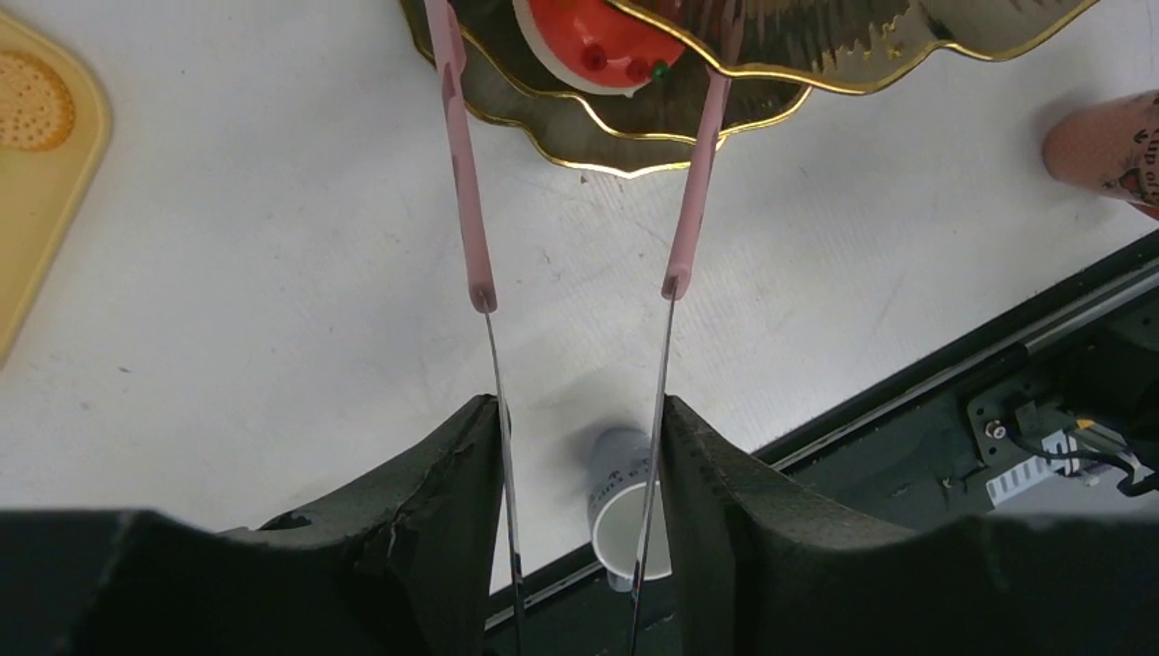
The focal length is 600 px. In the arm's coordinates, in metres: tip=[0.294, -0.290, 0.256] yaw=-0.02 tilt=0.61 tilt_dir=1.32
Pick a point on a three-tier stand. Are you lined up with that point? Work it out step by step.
Three-tier stand: pixel (602, 137)
Going straight down, the gripper lands at: (528, 258)
Offset right in the picture: about 0.040 m
Offset up in the picture: about 0.072 m
Picture right, in the arm's axes = (cos(yaw), sin(yaw)) = (cos(-0.02), sin(-0.02)) = (1.000, -0.020)
Picture up, in the arm's axes = (-sin(yaw), cos(yaw)) = (0.020, 1.000)
Move = offset right * picture right + offset up * picture up = 0.040 * (1.000, -0.020) + 0.072 * (0.020, 1.000) = (0.041, 0.071) m
New position = tip + move = (0.294, -0.290) + (0.041, 0.071) = (0.335, -0.219) m
Distance to move = sqrt(0.041^2 + 0.071^2) = 0.082 m
Lined up (within 0.02 m)? 0.082 >= 0.02, so no
